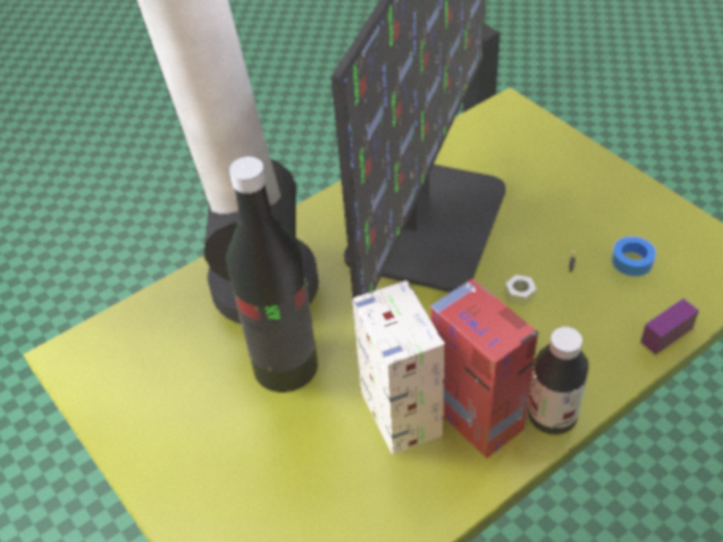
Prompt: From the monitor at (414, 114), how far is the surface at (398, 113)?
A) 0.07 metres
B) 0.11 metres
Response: A)

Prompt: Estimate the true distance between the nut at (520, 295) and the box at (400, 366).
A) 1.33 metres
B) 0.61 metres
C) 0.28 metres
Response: C)

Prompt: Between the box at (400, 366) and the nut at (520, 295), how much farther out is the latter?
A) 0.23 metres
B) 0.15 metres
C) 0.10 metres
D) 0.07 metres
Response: A)

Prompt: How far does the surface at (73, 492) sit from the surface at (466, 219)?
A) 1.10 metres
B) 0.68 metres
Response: A)

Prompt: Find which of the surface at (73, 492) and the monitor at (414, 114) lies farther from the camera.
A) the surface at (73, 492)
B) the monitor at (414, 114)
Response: A)

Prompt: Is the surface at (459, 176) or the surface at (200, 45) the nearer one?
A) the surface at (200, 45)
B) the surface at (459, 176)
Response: A)

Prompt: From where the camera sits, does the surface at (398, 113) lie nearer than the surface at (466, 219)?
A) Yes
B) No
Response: A)

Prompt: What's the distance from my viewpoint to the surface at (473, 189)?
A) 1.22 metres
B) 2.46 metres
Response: A)

